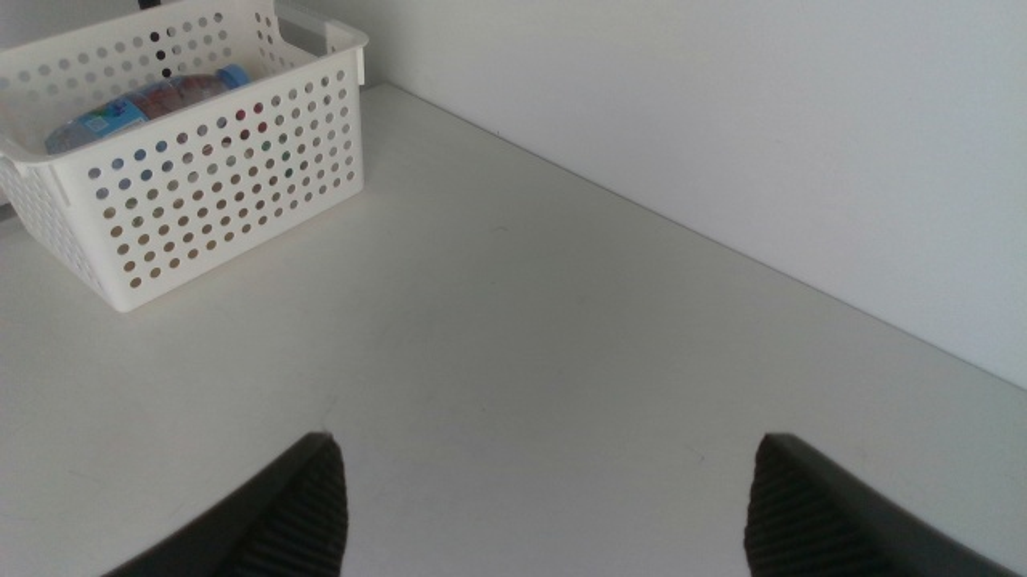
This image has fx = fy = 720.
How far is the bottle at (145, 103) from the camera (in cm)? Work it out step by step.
True size ≈ 18.3 cm
Edge pixels: (45, 142), (240, 68)
Apparent size = √((240 − 45)² + (142 − 68)²) = 209 px
Distance = focal length × true size / apparent size = 720 × 18.3 / 209 = 63.0 cm
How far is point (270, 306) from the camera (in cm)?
58.9
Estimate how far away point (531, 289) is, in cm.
61.6
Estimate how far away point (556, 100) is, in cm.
69.7
